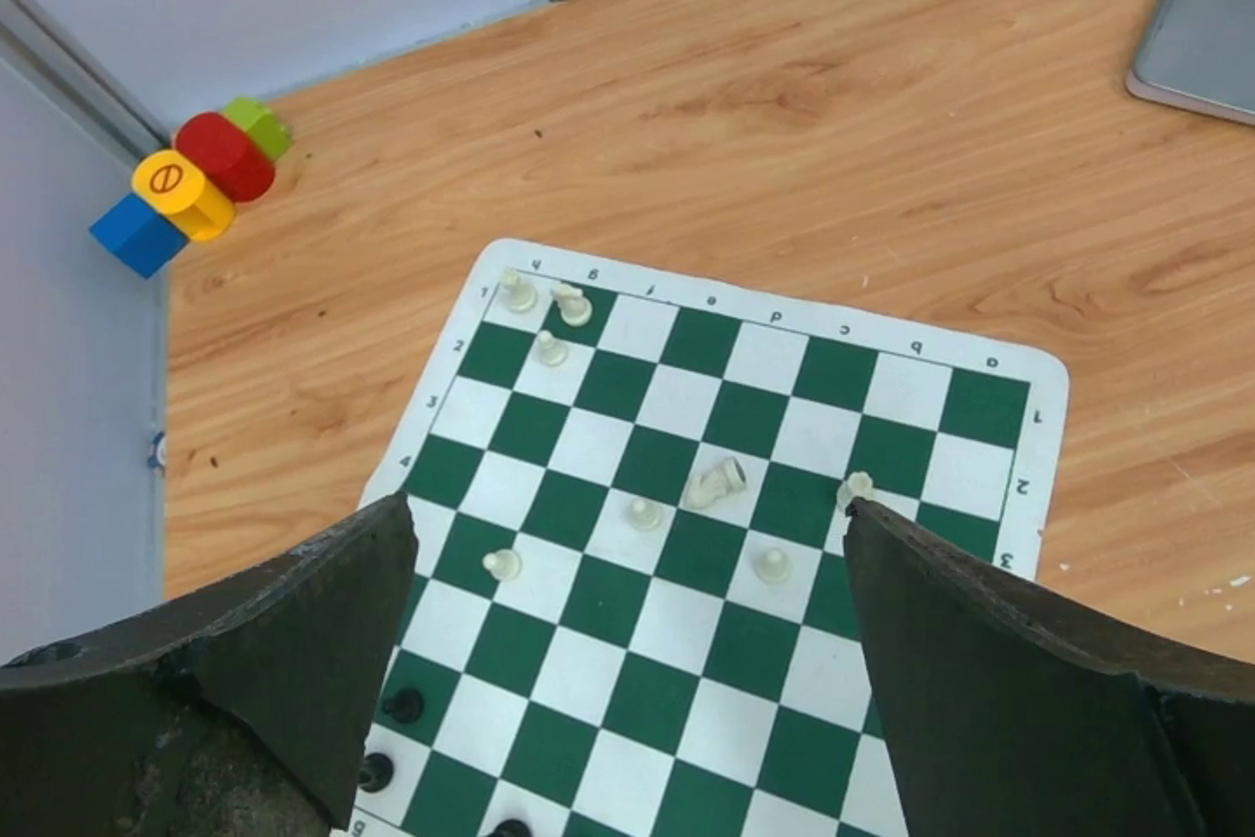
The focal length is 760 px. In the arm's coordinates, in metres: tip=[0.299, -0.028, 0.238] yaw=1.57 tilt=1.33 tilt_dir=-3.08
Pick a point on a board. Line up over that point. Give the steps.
Board: pixel (645, 687)
Going straight down, the gripper lands at: (728, 661)
Gap right in the image ≈ -0.039 m
Gap up in the image ≈ -0.012 m
Image right, in the arm's axes = (cos(yaw), sin(yaw)) = (cos(1.57), sin(1.57)) = (0.001, 1.000)
Image up, in the arm's axes = (-sin(yaw), cos(yaw)) = (-1.000, 0.001)
Move = gap right × image right + gap up × image up = -0.039 × (0.001, 1.000) + (-0.012) × (-1.000, 0.001) = (0.012, -0.039) m
New position = tip + move = (0.299, -0.028) + (0.012, -0.039) = (0.311, -0.067) m
Length of the move = √(0.012² + (-0.039)²) = 0.041 m
Lined up before the move (within 0.02 m)? 0.041 ≥ 0.02, so no
